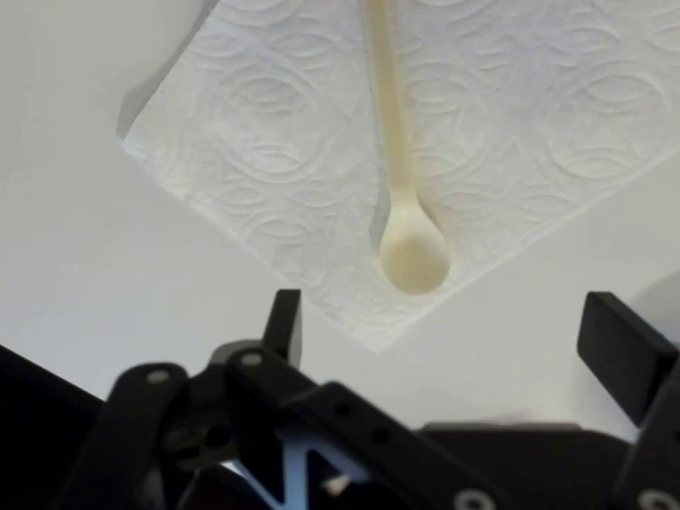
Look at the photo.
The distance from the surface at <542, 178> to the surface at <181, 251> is 19.6 cm.
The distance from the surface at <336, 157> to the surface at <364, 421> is 17.7 cm.
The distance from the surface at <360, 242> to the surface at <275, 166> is 6.0 cm.
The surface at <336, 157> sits 24.8 cm from the camera.
